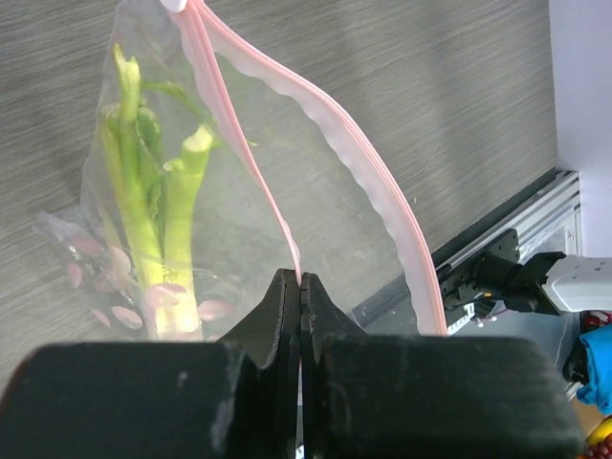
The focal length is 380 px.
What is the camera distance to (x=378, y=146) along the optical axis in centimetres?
48.9

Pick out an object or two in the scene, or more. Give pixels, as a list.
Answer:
- leek [185, 220]

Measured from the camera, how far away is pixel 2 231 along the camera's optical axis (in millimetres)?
317

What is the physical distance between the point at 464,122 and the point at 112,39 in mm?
465

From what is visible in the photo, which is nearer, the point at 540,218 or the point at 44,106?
the point at 44,106

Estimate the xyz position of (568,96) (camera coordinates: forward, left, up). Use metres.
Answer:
(0.656, -0.462, 0.240)

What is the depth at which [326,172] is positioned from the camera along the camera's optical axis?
0.460m

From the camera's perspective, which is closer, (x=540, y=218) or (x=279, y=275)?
(x=279, y=275)

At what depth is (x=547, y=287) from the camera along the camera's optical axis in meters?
0.504

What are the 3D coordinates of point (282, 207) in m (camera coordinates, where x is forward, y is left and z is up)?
(0.443, 0.029, 0.029)

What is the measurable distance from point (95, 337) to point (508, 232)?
0.637 meters

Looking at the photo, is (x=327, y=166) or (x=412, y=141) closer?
(x=327, y=166)

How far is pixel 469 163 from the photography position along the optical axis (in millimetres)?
580

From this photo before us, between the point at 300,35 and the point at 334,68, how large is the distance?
53 millimetres

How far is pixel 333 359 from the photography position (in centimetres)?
3.8

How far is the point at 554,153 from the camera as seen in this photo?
68.7 centimetres

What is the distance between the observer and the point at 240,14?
1.222ft

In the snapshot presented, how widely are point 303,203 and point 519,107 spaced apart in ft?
1.385
